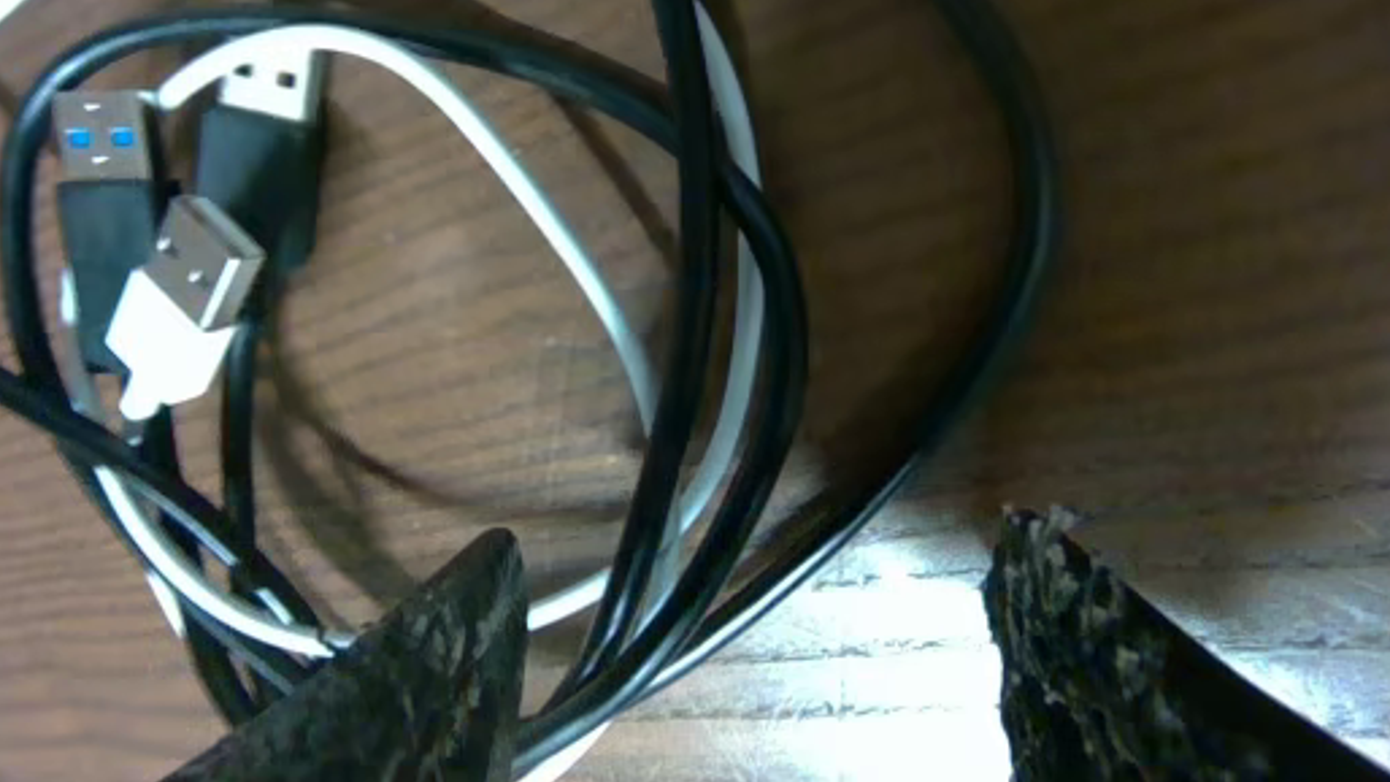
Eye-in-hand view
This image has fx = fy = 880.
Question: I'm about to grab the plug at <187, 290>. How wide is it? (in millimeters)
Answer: I'd say 14 mm.

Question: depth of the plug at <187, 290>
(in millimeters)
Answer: Roughly 108 mm.

